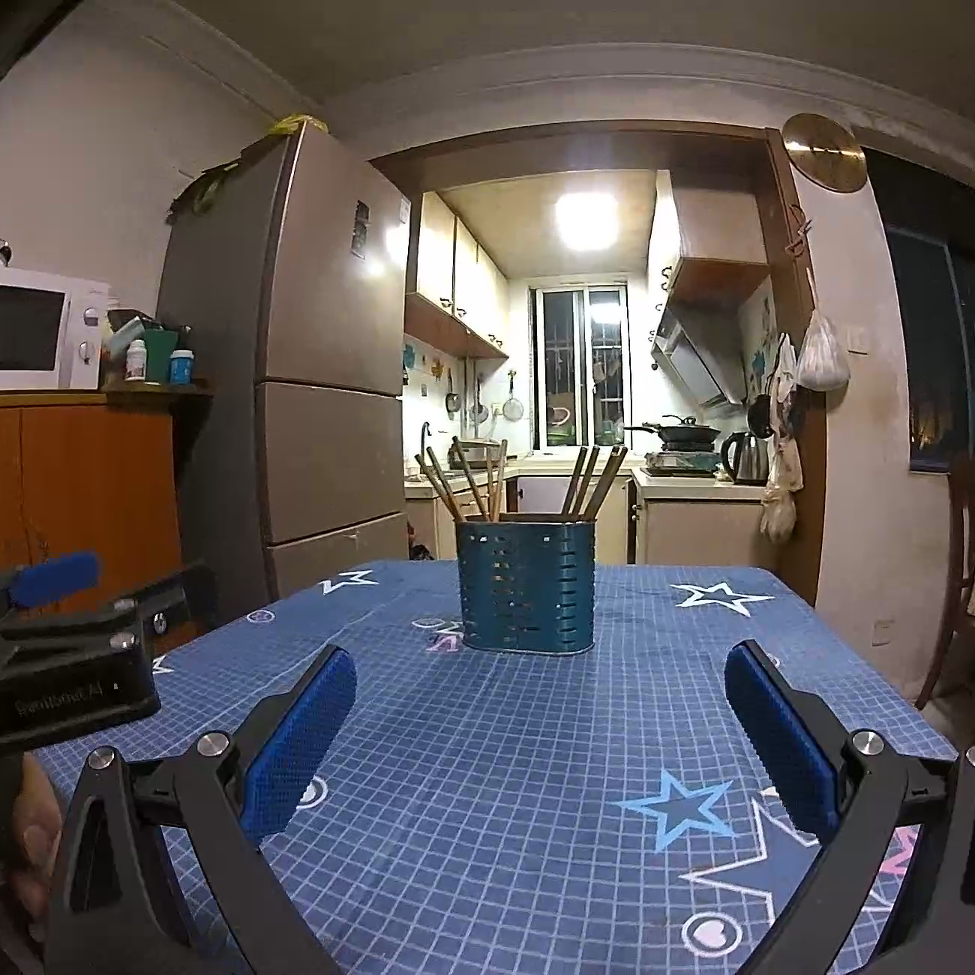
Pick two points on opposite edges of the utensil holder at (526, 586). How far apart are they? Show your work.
Actual size ~ 14.0 cm
Edge pixels: (460, 584), (593, 584)
Size in the image = 593 - 460 = 133 px
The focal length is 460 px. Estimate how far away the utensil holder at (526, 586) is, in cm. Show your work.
Depth = focal length * actual size / size in the image = 460 * 14.0 / 133 = 48.4 cm
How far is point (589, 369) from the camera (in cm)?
355.4
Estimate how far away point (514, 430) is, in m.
3.582
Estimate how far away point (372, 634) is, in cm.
51.3
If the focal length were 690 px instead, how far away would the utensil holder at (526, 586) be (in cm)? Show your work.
Depth = focal length * actual size / size in the image = 690 * 14.0 / 133 = 72.6 cm
